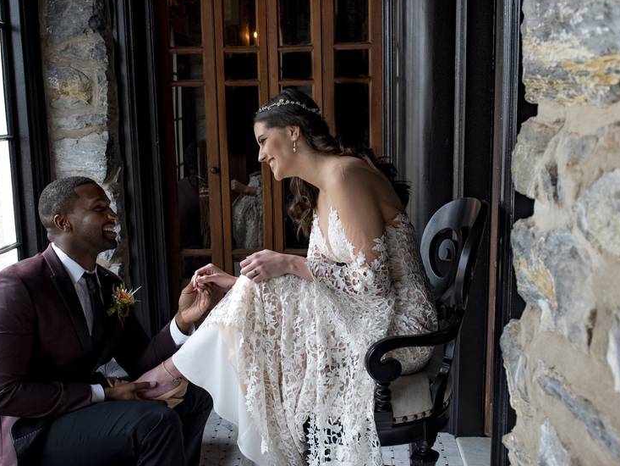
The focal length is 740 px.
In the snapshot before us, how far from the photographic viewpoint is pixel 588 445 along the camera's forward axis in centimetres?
121

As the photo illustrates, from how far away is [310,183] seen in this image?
2.58 m

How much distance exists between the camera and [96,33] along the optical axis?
3.21 metres

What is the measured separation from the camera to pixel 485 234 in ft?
10.2

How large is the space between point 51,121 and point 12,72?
26cm

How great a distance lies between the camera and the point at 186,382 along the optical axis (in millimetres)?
2452

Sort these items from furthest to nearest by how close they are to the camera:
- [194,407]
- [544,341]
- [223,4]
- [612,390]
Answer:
[223,4] → [194,407] → [544,341] → [612,390]

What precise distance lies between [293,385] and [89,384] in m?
0.65

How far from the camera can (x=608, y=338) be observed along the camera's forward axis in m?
1.12

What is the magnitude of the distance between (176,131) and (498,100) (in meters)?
1.54

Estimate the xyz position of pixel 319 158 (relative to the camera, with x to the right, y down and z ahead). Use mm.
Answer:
(31, -250, 2511)

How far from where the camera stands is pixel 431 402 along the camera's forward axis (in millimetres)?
2136

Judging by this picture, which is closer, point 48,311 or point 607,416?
point 607,416

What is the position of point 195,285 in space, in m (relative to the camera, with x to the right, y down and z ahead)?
(-0.40, 0.18, 2.58)

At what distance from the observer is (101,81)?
10.6 ft

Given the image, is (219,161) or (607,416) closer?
(607,416)

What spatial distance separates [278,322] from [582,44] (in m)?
1.29

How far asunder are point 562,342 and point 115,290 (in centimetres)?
165

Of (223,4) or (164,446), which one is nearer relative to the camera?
(164,446)

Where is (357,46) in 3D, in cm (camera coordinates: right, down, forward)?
(22, -86, 344)

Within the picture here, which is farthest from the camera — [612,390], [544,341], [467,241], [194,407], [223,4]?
[223,4]

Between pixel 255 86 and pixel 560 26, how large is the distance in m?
2.39

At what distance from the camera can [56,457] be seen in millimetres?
2199
